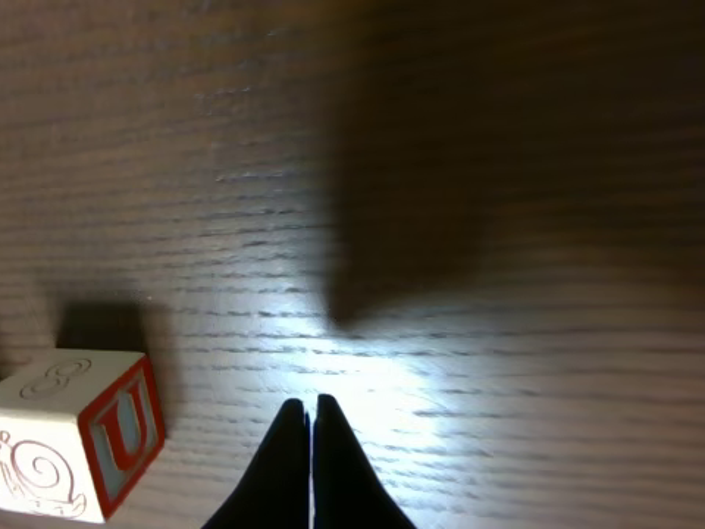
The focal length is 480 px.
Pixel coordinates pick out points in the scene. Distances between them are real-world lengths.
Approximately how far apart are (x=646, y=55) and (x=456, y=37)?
0.033 m

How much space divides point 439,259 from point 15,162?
10.6 centimetres

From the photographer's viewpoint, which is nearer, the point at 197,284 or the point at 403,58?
the point at 403,58

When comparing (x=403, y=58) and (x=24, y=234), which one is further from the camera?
(x=24, y=234)

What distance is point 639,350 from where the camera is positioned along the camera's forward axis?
0.351ft

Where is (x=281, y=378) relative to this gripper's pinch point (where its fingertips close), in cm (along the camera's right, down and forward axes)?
(-0.8, -0.6, 2.6)

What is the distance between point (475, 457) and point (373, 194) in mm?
69

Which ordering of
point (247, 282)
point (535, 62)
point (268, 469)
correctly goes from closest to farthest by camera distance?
1. point (268, 469)
2. point (535, 62)
3. point (247, 282)

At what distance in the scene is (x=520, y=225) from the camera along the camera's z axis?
0.101 metres

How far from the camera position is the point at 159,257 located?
0.374 feet

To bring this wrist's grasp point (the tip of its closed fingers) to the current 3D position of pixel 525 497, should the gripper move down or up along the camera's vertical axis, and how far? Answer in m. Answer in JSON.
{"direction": "down", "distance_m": 0.023}

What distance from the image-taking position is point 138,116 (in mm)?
103

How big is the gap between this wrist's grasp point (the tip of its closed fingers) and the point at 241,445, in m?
0.043

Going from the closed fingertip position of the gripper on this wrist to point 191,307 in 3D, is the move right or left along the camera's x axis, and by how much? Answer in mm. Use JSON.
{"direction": "left", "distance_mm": 30}

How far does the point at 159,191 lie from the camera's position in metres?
0.108

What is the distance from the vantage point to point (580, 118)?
3.70 inches

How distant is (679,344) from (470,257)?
1.80 inches

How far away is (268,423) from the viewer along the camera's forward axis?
12.5 cm

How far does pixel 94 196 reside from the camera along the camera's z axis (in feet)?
0.363

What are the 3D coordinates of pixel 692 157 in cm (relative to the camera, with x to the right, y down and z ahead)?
(6.2, -2.0, 9.4)

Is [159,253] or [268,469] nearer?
[268,469]

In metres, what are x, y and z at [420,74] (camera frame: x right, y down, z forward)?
(0.013, -0.037, 0.095)

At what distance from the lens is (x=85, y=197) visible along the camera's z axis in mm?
111

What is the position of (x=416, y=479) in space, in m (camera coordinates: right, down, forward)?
(0.016, 0.055, 0.125)

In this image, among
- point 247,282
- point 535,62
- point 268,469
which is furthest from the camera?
point 247,282

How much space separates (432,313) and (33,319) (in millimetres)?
108

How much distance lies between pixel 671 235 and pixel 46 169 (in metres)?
0.139
